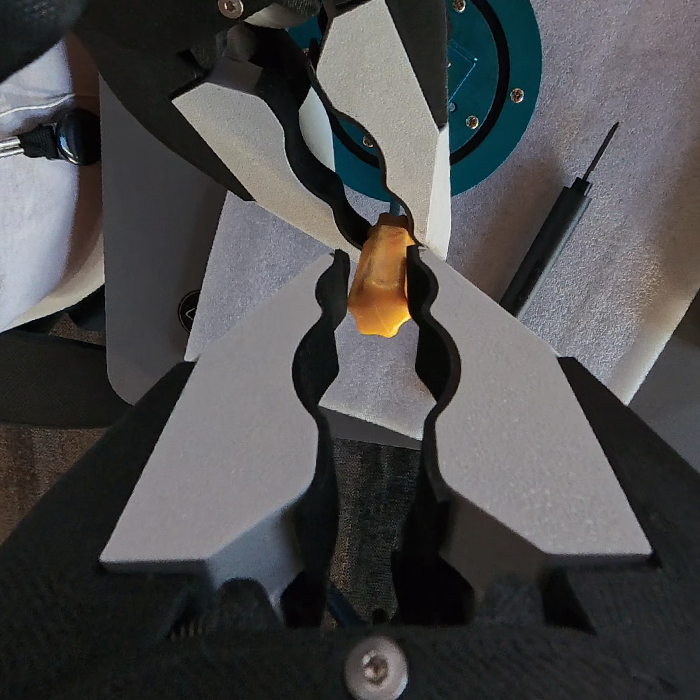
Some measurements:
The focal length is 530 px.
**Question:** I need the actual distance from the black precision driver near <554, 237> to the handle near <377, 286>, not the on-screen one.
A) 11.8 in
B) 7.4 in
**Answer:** B

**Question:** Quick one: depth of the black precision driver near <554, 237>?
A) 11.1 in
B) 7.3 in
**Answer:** A

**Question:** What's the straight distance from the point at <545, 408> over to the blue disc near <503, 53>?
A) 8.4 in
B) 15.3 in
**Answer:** A

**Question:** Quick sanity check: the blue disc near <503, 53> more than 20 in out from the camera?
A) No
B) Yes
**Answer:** A

